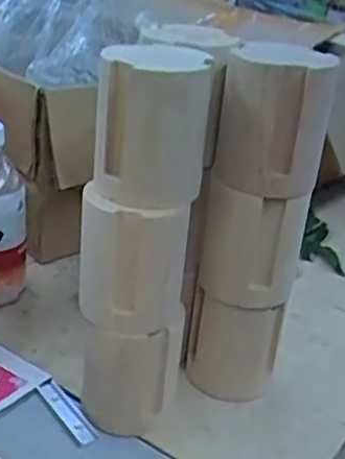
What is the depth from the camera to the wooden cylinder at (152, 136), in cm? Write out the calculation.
Edge pixels: (151, 44), (151, 209)
Real size across the view ≈ 11.5 cm
Size in the image = 209 − 44 = 165 px
Focal length ≈ 700 px
Distance = focal length × real size / size in the image = 700 × 11.5 / 165 = 48.8 cm
